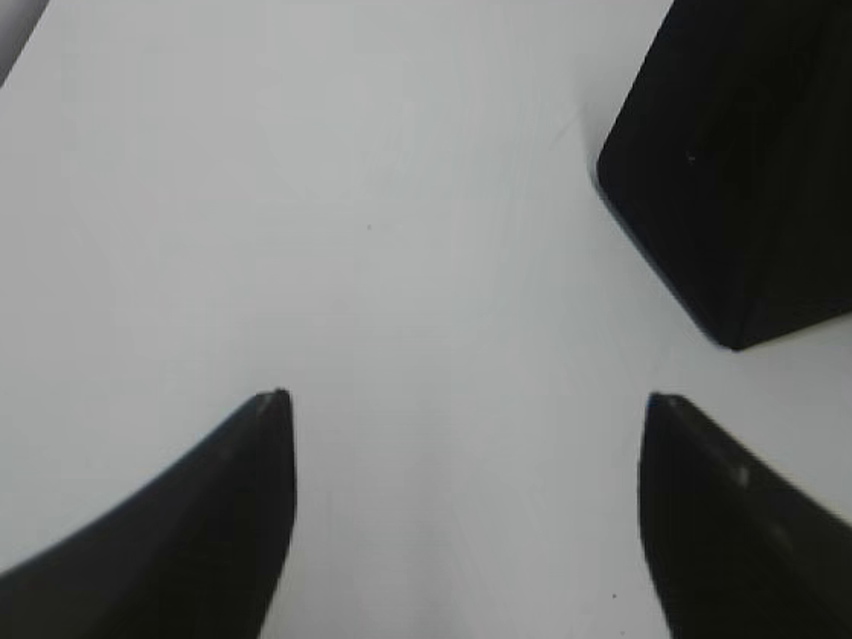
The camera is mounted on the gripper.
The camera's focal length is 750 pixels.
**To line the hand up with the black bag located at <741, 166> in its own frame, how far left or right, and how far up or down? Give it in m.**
Right: 0.141 m, down: 0.025 m

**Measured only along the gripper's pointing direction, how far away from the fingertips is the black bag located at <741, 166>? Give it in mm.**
267 mm

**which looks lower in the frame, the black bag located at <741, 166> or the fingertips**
The fingertips

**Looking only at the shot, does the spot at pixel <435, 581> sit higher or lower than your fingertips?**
Lower

